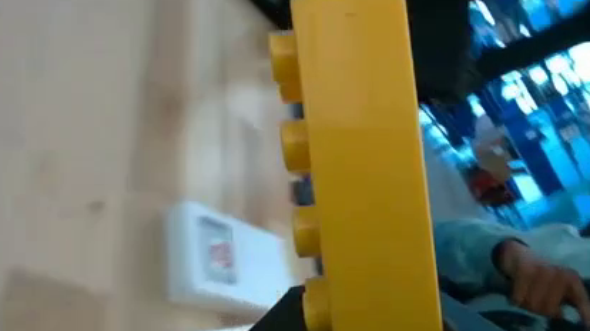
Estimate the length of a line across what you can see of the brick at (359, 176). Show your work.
Real size ≈ 1.9 cm
Edges: (313, 182), (424, 168)
Apparent size = √((424 − 313)² + (182 − 168)²) = 112 px
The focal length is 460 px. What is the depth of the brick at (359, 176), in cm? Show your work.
Depth = focal length × real size ÷ apparent size = 460 × 1.9 ÷ 112 = 7.8 cm
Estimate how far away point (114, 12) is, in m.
0.335
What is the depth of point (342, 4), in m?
0.075
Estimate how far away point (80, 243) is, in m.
0.229
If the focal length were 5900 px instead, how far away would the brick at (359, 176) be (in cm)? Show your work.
Depth = focal length × real size ÷ apparent size = 5900 × 1.9 ÷ 112 = 100.1 cm
